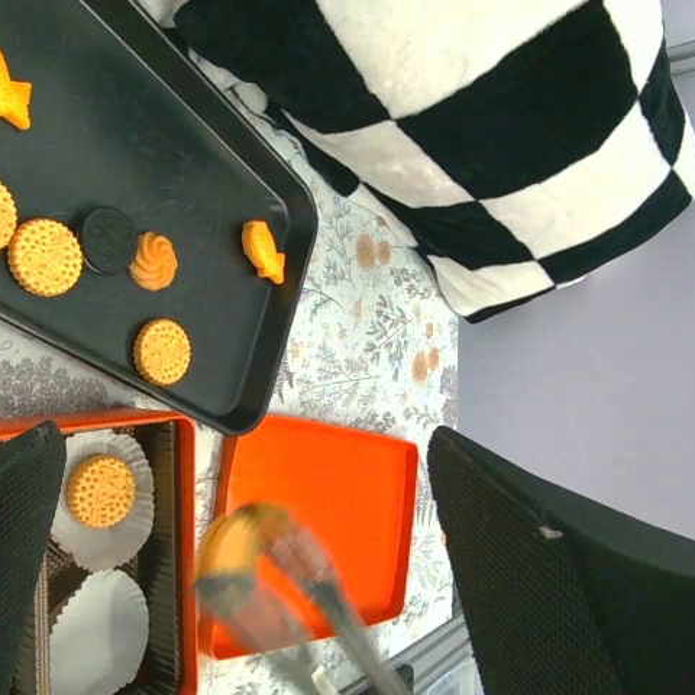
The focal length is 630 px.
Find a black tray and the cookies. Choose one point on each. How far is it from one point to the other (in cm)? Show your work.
Black tray: pixel (119, 131), depth: about 44.0 cm
Cookies: pixel (45, 257), depth: about 38.5 cm
Offset in the image plane: about 10.3 cm
Depth offset = 44.0 - 38.5 = 5.5 cm
Distance = sqrt(offset in the image plane^2 + depth offset^2) = sqrt(10.3^2 + 5.5^2) = 11.7 cm
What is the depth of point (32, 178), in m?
0.390
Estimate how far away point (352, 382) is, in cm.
66.6
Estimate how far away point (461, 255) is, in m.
0.693
